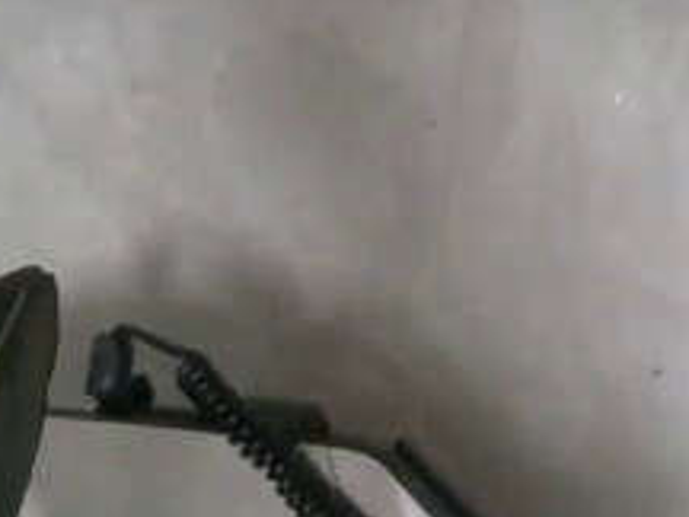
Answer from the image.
Estimate depth: pixel (464, 473). [cm] -> around 73.7cm
How far from the camera would you say pixel (499, 429) is (cm)? -> around 73.6cm
please estimate depth for pixel (518, 505)
[cm] -> around 72.7cm
Tell me how far into the scene pixel (652, 90) sits, measured from the camera. [cm] -> around 73.1cm
Camera-to-pixel (377, 237) range (cm)? -> around 77.5cm
depth of pixel (464, 33)
[cm] -> around 77.4cm
What distance separates pixel (301, 14) from the camera (cm)? -> around 81.2cm
Q: distance between pixel (652, 90) and pixel (377, 237) (cm)? -> around 22.0cm
